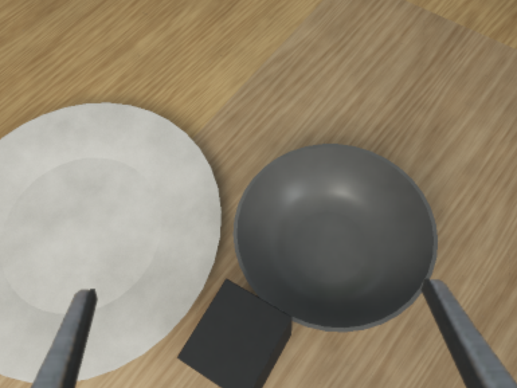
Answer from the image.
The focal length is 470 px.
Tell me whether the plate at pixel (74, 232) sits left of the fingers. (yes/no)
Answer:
yes
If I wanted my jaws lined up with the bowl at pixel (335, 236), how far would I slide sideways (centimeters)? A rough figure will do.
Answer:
Probably 9 cm right.
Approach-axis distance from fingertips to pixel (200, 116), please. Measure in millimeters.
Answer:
333 mm more.
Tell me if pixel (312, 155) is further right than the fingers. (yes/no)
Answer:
yes
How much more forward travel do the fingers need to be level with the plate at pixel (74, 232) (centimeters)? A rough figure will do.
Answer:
It's 23 cm.
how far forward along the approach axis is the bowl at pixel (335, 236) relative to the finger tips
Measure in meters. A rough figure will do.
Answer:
Roughly 0.20 m ahead of the tips.
